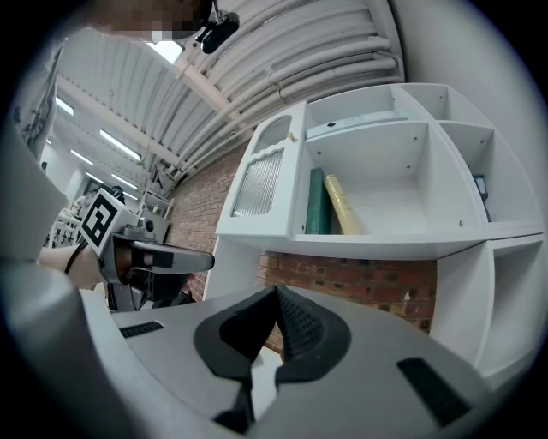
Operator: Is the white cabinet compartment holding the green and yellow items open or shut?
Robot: Open
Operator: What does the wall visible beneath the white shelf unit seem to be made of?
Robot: It seems to be made of reddish-brown bricks.
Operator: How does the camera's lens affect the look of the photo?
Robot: The wide-angle lens bends straight lines and leaves the corners dark.
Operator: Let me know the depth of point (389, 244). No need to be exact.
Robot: 19 centimetres
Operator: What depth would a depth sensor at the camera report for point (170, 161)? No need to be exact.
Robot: 249 centimetres
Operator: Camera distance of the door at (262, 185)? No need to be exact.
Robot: 41 centimetres
